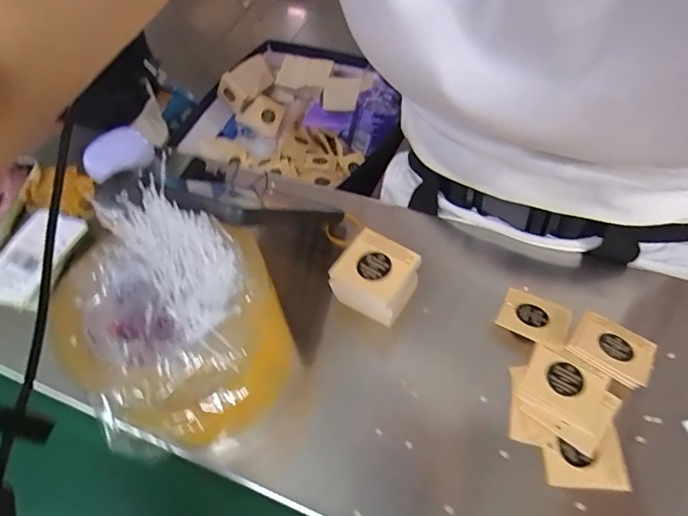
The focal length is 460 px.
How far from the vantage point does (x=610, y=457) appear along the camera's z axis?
10.53 inches

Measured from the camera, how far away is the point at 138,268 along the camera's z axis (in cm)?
21.0

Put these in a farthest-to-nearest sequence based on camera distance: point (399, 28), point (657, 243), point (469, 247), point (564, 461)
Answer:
point (469, 247) → point (657, 243) → point (564, 461) → point (399, 28)

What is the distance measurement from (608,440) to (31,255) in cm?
43.6

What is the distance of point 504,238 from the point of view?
14.85 inches

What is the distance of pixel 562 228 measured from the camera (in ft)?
1.124

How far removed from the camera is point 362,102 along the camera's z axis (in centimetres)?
62.4

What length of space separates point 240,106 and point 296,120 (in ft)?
0.306

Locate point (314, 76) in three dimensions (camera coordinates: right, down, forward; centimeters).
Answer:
(-4.4, -27.2, 69.4)

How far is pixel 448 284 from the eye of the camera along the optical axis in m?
0.410

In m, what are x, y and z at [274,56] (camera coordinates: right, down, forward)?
(-0.116, -0.337, 0.769)

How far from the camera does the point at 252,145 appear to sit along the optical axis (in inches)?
28.82

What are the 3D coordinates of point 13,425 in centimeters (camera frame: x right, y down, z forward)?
(-16.2, 8.2, 22.6)

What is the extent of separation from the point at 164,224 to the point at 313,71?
0.544 metres

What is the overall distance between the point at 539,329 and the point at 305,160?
0.446 meters

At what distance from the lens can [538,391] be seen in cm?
28.5

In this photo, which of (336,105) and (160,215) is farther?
(336,105)

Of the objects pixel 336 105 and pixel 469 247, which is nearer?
pixel 469 247

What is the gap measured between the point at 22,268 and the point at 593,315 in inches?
17.10

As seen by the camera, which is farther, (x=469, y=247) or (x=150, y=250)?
(x=469, y=247)

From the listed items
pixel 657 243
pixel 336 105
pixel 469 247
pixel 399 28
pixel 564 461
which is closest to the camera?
pixel 399 28

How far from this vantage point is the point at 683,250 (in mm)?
348

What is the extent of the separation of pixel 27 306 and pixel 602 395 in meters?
0.415
